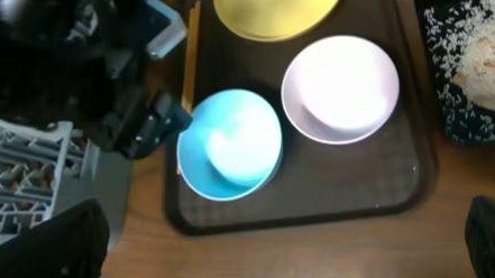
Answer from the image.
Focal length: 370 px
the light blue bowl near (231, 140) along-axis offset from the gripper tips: 302 mm.
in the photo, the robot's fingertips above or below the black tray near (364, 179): Below.
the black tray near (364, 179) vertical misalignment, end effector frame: Down by 165 mm.
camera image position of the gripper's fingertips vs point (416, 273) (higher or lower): Higher.
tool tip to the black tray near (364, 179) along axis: 236 mm.
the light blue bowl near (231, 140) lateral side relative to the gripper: Left.
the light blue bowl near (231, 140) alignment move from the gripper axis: Left by 59 mm, then down by 159 mm.
